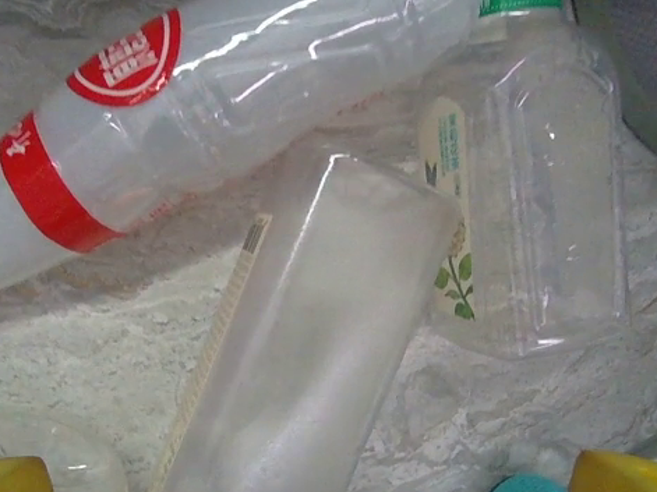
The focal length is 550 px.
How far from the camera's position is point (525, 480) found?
0.762 feet

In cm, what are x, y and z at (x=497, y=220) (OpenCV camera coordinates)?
(5.4, -0.8, 18.0)

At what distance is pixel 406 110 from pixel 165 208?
4.23 inches

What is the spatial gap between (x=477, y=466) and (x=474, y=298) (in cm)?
10.1

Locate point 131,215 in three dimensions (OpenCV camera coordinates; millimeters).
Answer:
(-58, -9, 160)

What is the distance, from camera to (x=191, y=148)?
0.151m

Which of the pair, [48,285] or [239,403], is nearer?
[239,403]

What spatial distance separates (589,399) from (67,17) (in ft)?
0.888

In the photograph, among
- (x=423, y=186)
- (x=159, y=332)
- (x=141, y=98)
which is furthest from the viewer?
(x=159, y=332)

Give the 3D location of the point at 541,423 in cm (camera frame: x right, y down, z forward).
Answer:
(9.9, 8.2, 25.3)

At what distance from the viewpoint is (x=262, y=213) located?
17.8 centimetres

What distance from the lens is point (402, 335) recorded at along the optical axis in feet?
0.553

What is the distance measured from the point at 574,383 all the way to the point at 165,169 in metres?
0.209

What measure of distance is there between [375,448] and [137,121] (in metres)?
0.163

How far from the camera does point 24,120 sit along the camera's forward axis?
152 mm

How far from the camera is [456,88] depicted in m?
0.185

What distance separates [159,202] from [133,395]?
8.2 cm

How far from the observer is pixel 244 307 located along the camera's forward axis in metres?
0.162

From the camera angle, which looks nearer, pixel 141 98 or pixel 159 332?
pixel 141 98

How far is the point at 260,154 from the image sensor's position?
0.161m

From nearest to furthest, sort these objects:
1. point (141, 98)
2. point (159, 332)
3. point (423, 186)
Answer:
point (141, 98), point (423, 186), point (159, 332)

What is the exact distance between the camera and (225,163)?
0.159 meters

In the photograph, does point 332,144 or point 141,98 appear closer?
point 141,98
